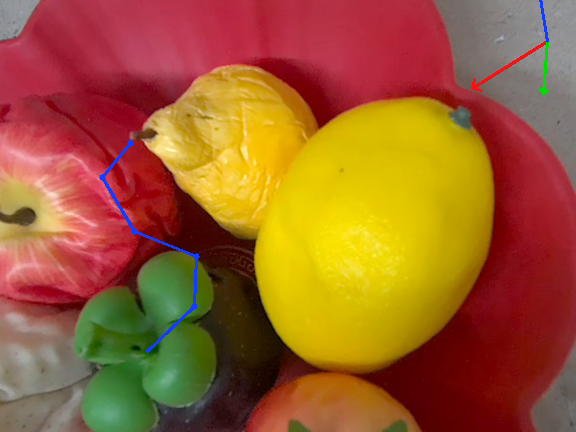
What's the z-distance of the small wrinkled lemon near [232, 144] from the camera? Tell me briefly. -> It's about 15.0 cm away.
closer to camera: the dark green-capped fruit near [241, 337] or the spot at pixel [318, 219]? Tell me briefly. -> The nearer one is the spot at pixel [318, 219].
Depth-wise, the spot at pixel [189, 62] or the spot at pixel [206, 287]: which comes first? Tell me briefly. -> The spot at pixel [206, 287], by the look of it.
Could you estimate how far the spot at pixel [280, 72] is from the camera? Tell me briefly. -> It's roughly 18.5 cm from the lens.
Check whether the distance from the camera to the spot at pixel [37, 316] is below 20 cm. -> yes
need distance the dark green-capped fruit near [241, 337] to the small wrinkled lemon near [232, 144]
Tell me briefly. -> About 5.6 cm.
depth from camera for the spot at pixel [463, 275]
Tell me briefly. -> Close to 11.3 cm.
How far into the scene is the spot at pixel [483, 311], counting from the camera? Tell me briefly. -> 12.8 cm or so.
